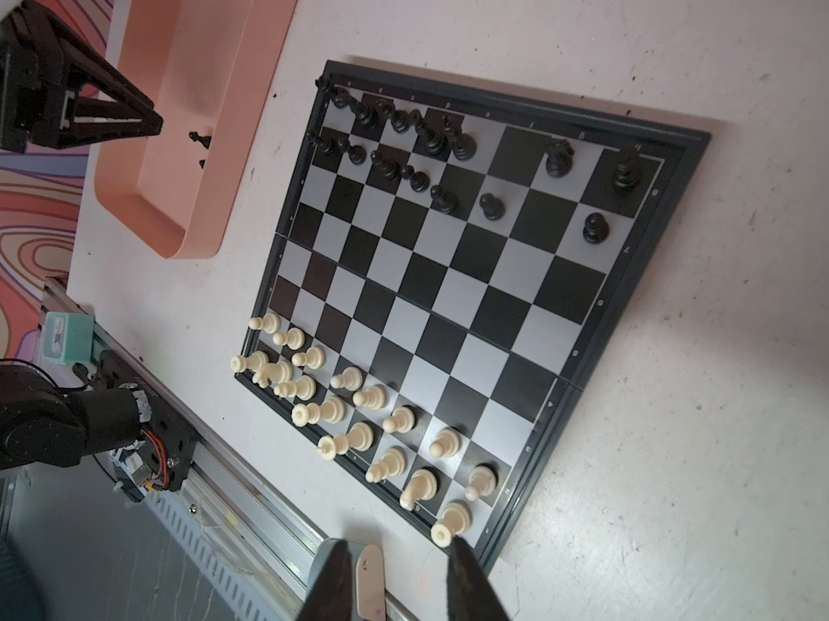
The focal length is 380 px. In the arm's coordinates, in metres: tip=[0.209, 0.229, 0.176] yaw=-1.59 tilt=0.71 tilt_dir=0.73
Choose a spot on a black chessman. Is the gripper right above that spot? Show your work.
Black chessman: pixel (462, 144)
Where the gripper would land: (518, 441)
Gap right in the picture ≈ -0.027 m
Gap up in the picture ≈ 0.163 m
Picture right, in the arm's axes = (cos(yaw), sin(yaw)) = (cos(-1.59), sin(-1.59)) = (-0.019, -1.000)
Picture up, in the arm's axes = (-sin(yaw), cos(yaw)) = (1.000, -0.019)
Move = gap right · picture right + gap up · picture up = -0.027 · (-0.019, -1.000) + 0.163 · (1.000, -0.019) = (0.164, 0.024) m
Goal = tip + move = (0.209, 0.229) + (0.164, 0.024) = (0.373, 0.253) m
Length of the move = √(0.164² + 0.024²) = 0.166 m
Lined up (within 0.02 m)? 0.166 ≥ 0.02, so no
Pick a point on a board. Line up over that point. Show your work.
Board: pixel (469, 307)
Where the gripper would land: (518, 441)
Gap right in the picture ≈ -0.027 m
Gap up in the picture ≈ 0.072 m
Picture right, in the arm's axes = (cos(yaw), sin(yaw)) = (cos(-1.59), sin(-1.59)) = (-0.019, -1.000)
Picture up, in the arm's axes = (-sin(yaw), cos(yaw)) = (1.000, -0.019)
Move = gap right · picture right + gap up · picture up = -0.027 · (-0.019, -1.000) + 0.072 · (1.000, -0.019) = (0.073, 0.026) m
Goal = tip + move = (0.209, 0.229) + (0.073, 0.026) = (0.282, 0.255) m
Length of the move = √(0.073² + 0.026²) = 0.077 m
Already lined up (within 0.02 m)? 0.077 ≥ 0.02, so no
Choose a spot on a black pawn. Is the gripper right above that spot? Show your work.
Black pawn: pixel (595, 226)
Where the gripper would land: (518, 441)
Gap right in the picture ≈ 0.042 m
Gap up in the picture ≈ 0.107 m
Picture right, in the arm's axes = (cos(yaw), sin(yaw)) = (cos(-1.59), sin(-1.59)) = (-0.019, -1.000)
Picture up, in the arm's axes = (-sin(yaw), cos(yaw)) = (1.000, -0.019)
Move = gap right · picture right + gap up · picture up = 0.042 · (-0.019, -1.000) + 0.107 · (1.000, -0.019) = (0.106, -0.044) m
Goal = tip + move = (0.209, 0.229) + (0.106, -0.044) = (0.315, 0.185) m
Length of the move = √(0.106² + (-0.044)²) = 0.115 m
Lined up (within 0.02 m)? 0.115 ≥ 0.02, so no
